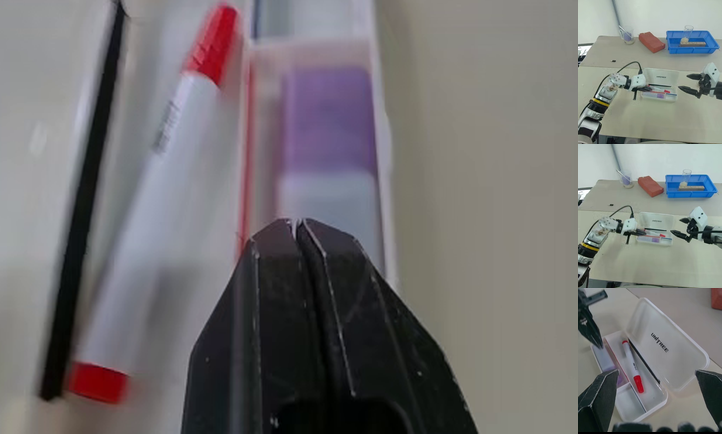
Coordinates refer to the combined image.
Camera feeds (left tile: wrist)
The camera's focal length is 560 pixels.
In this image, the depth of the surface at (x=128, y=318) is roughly 13.7 cm.
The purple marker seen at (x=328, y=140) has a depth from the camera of 14.7 cm.
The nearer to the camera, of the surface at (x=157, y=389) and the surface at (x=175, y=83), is the surface at (x=157, y=389).
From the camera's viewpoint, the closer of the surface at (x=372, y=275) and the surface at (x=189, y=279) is the surface at (x=372, y=275).
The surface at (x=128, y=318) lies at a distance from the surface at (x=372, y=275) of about 8.1 cm.
